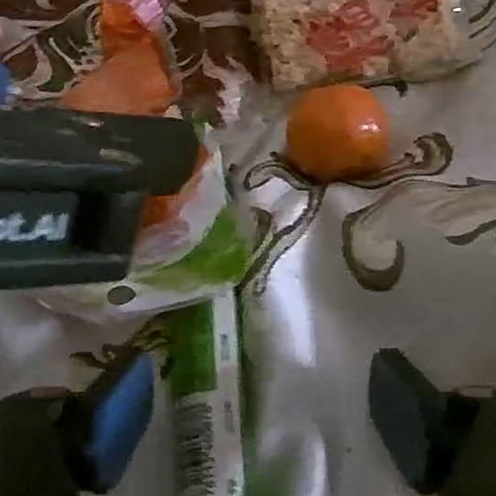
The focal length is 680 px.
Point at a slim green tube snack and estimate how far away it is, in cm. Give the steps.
Location: (202, 333)
Edges: (173, 416), (241, 409)
Size in pixels = √((241 - 173)² + (416 - 409)²) = 68 px
Physical size ≈ 1.7 cm
Depth = focal length × physical size / size in pixels = 680 × 1.7 / 68 = 17.0 cm
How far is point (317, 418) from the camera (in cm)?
16.9
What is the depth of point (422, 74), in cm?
23.8
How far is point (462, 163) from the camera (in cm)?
21.2
